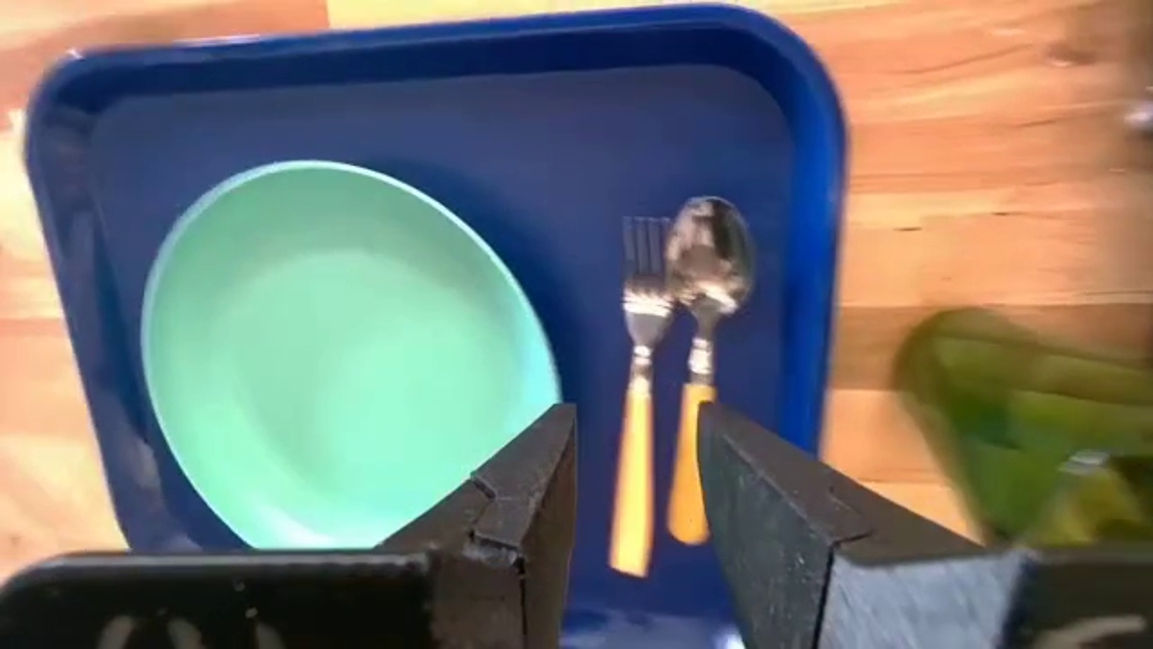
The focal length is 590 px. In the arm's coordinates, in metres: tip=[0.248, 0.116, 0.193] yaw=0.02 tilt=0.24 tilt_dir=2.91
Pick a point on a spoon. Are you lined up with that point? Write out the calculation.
Spoon: pixel (699, 343)
Spot straight below the gripper: (699, 253)
Error right in the picture ≈ 0.002 m
Error up in the picture ≈ -0.049 m
Picture right, in the arm's axes = (cos(yaw), sin(yaw)) = (cos(0.02), sin(0.02)) = (1.000, 0.020)
Picture up, in the arm's axes = (-sin(yaw), cos(yaw)) = (-0.020, 1.000)
Move = error right × picture right + error up × picture up = 0.002 × (1.000, 0.020) + (-0.049) × (-0.020, 1.000) = (0.003, -0.049) m
New position = tip + move = (0.248, 0.116) + (0.003, -0.049) = (0.251, 0.067) m
Length of the move = √(0.003² + (-0.049)²) = 0.049 m
Lined up (within 0.02 m)? 0.049 ≥ 0.02, so no
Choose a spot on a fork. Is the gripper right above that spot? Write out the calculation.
Fork: pixel (635, 419)
Spot straight below the gripper: (699, 253)
Error right in the picture ≈ -0.030 m
Error up in the picture ≈ -0.093 m
Picture right, in the arm's axes = (cos(yaw), sin(yaw)) = (cos(0.02), sin(0.02)) = (1.000, 0.020)
Picture up, in the arm's axes = (-sin(yaw), cos(yaw)) = (-0.020, 1.000)
Move = error right × picture right + error up × picture up = -0.030 × (1.000, 0.020) + (-0.093) × (-0.020, 1.000) = (-0.028, -0.094) m
New position = tip + move = (0.248, 0.116) + (-0.028, -0.094) = (0.220, 0.022) m
Length of the move = √((-0.028)² + (-0.094)²) = 0.098 m
Lined up (within 0.02 m)? 0.098 ≥ 0.02, so no
